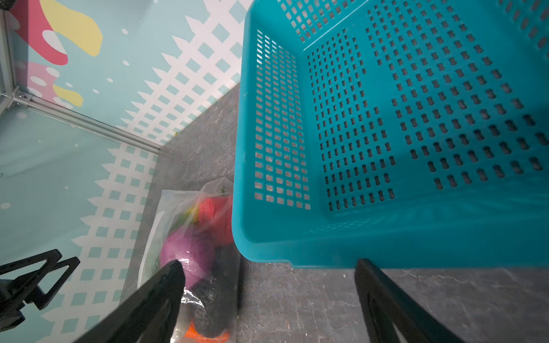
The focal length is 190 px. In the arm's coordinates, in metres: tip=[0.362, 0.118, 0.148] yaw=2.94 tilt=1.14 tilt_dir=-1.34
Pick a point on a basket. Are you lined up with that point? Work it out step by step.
Basket: pixel (391, 167)
Spot straight below the gripper: (302, 273)
Offset right in the picture ≈ 0.051 m
Offset up in the picture ≈ 0.086 m
Picture right, in the arm's axes = (cos(yaw), sin(yaw)) = (cos(2.94), sin(2.94)) = (-0.980, 0.200)
Picture up, in the arm's axes = (-sin(yaw), cos(yaw)) = (-0.200, -0.980)
Move = offset right * picture right + offset up * picture up = 0.051 * (-0.980, 0.200) + 0.086 * (-0.200, -0.980) = (-0.067, -0.074) m
Goal = tip + move = (0.362, 0.118) + (-0.067, -0.074) = (0.295, 0.044) m
Length of the move = sqrt((-0.067)^2 + (-0.074)^2) = 0.100 m
Lined up (within 0.02 m)? 0.100 >= 0.02, so no
